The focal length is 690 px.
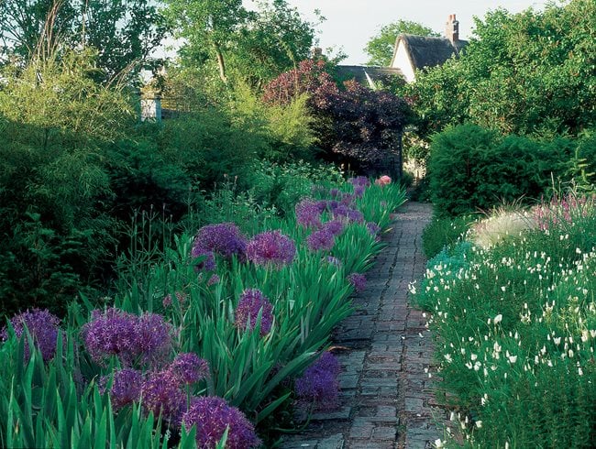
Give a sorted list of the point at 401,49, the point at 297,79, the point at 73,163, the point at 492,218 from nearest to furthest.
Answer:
the point at 73,163
the point at 492,218
the point at 297,79
the point at 401,49

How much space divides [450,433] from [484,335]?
42.0 inches

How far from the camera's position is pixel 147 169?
7543mm

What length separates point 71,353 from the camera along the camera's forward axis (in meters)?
2.57

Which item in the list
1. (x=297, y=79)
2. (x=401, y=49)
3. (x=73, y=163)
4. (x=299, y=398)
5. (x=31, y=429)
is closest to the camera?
(x=31, y=429)

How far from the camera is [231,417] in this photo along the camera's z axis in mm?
2463

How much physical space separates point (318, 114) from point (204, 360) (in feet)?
56.2

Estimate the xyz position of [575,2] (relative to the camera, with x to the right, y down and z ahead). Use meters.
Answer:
(7.06, -5.66, 17.59)

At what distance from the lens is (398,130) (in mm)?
19922

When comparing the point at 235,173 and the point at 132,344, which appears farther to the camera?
the point at 235,173

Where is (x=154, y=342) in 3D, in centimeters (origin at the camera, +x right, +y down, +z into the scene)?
(-51, 42, 247)

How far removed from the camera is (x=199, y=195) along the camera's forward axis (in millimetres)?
8508

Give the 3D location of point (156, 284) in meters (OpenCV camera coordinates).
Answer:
(-0.96, 0.41, 4.66)

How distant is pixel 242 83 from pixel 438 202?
908 cm

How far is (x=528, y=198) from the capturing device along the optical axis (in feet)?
37.2

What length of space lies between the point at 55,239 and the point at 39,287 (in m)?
0.69

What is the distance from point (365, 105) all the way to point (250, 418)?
54.8 ft

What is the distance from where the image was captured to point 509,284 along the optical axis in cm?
516

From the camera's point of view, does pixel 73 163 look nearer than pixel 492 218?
Yes

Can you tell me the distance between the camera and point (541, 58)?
56.8ft

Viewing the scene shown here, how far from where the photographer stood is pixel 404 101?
2008 cm

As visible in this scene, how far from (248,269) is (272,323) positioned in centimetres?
134
